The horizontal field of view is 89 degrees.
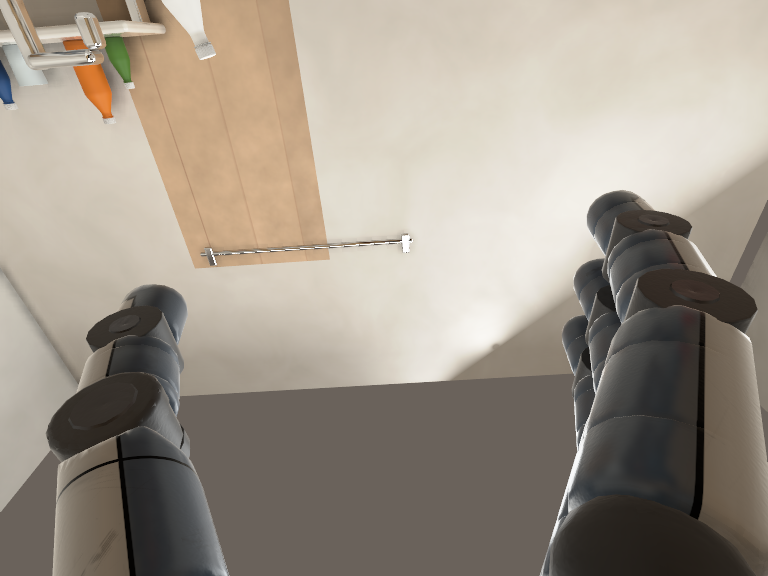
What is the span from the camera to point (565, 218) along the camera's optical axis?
4.824ft

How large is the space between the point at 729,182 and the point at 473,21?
1.084 meters

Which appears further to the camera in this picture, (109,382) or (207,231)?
(207,231)

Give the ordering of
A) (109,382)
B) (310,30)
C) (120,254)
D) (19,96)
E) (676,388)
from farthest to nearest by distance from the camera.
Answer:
(120,254) → (19,96) → (310,30) → (109,382) → (676,388)

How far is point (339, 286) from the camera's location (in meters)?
1.617

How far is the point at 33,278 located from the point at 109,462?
2.031 metres

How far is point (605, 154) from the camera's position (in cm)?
134.8

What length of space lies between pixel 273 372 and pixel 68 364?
94.1cm

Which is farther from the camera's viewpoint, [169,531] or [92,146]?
[92,146]

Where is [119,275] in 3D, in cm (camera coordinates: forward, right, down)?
(157.7, -106.0, -5.0)

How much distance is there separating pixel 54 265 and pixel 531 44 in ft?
6.199

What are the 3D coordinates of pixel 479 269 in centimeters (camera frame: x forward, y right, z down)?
(158.2, 38.4, -7.4)

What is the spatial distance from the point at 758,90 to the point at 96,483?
183.4cm

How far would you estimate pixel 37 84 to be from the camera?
1.134 metres

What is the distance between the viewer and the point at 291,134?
51.26 inches

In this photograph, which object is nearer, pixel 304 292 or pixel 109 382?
pixel 109 382

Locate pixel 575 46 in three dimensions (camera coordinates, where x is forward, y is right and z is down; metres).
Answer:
(1.179, 0.574, -0.724)

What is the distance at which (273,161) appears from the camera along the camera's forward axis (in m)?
1.348

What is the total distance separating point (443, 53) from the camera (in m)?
1.185

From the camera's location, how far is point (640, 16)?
1.142 meters

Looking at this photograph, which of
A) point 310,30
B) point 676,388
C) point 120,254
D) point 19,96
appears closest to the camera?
point 676,388

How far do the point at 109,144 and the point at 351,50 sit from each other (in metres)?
0.861

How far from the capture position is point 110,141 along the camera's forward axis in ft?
4.288
